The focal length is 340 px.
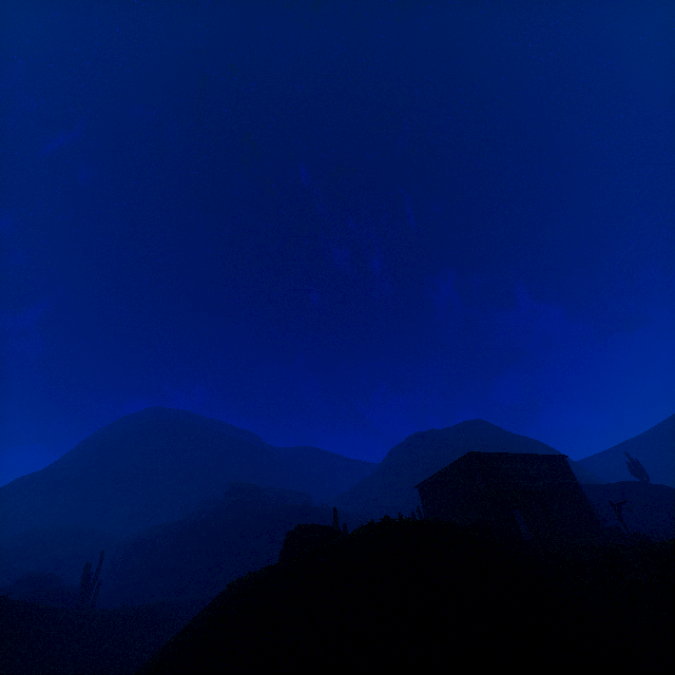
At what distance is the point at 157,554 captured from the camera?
46.6 metres

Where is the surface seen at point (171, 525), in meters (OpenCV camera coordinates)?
(-25.55, 28.95, 51.91)

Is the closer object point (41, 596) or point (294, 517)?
point (41, 596)

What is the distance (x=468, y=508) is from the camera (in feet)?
82.7

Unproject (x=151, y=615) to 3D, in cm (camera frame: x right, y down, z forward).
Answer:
(-1678, 2505, 3042)

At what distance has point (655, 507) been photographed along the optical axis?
1446 inches

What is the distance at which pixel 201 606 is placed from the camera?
1389 inches

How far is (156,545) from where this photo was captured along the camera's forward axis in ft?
158

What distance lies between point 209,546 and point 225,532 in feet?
8.56

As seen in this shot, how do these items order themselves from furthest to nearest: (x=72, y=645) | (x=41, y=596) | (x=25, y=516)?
(x=25, y=516) → (x=41, y=596) → (x=72, y=645)

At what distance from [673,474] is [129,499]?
124214mm

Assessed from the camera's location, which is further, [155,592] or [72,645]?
[155,592]

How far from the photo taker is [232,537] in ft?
152

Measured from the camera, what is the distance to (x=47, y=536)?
53875mm

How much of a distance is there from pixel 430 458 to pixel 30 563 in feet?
215

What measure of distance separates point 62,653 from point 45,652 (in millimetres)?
1035

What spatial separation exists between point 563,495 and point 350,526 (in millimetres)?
34123

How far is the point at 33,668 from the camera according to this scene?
2008 centimetres

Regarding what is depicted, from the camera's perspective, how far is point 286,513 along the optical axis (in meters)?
50.1

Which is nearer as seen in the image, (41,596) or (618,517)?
(618,517)

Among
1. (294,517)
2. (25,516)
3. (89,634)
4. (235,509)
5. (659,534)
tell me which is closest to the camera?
(89,634)

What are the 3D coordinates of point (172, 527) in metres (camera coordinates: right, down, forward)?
(-25.02, 28.86, 51.16)

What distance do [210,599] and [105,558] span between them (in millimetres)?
27274
